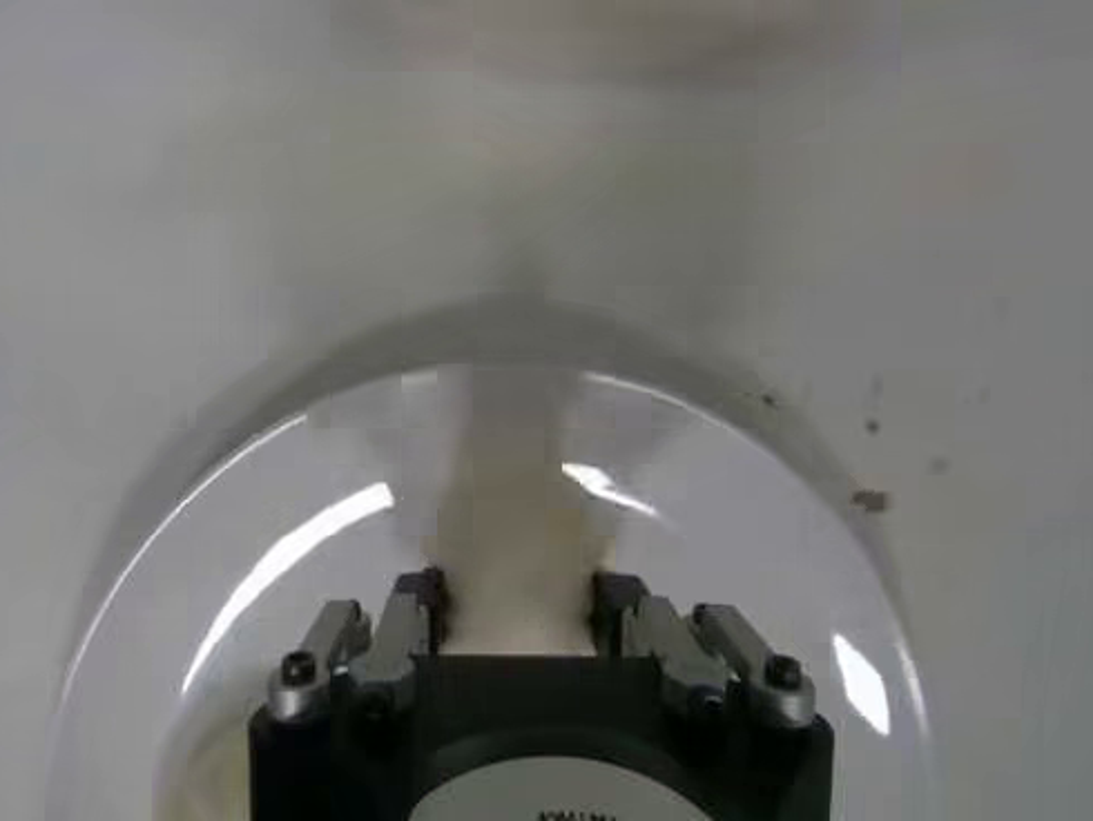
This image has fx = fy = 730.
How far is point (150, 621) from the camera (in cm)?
25.7
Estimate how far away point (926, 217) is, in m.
0.29
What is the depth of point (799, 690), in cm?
15.1
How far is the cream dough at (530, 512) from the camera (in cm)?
27.5
